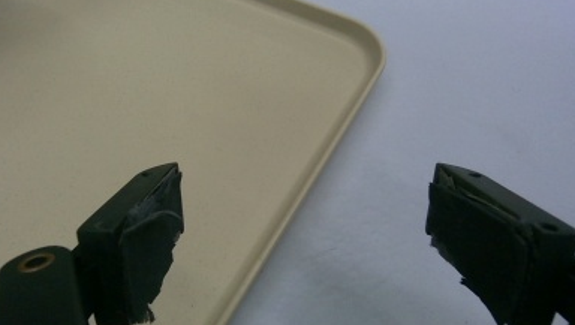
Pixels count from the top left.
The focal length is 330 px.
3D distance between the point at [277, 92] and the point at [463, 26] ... 145 millimetres
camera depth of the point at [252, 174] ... 170 millimetres
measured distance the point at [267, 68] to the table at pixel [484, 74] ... 139 millimetres
